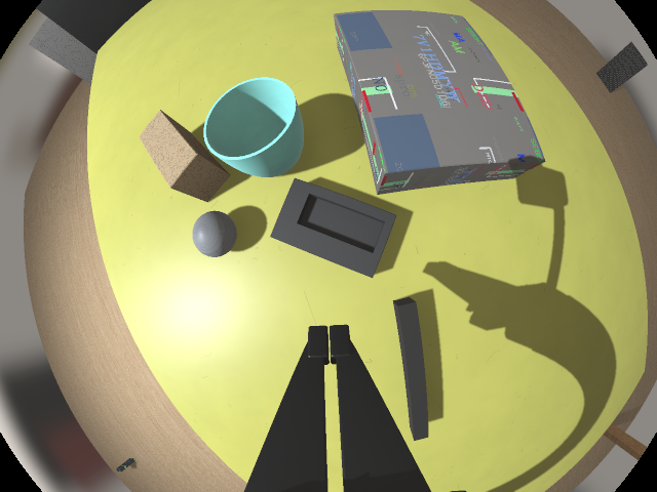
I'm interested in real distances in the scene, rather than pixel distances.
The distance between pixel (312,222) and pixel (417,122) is 4.6 inches.
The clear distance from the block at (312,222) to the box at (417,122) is 0.6 inches.
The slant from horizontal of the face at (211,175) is 90°.
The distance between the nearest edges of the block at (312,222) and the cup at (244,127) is 0.5 inches.
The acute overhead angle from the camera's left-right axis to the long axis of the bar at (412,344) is 78°.
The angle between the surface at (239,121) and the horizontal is 82°.
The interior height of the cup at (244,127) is 2.5 inches.
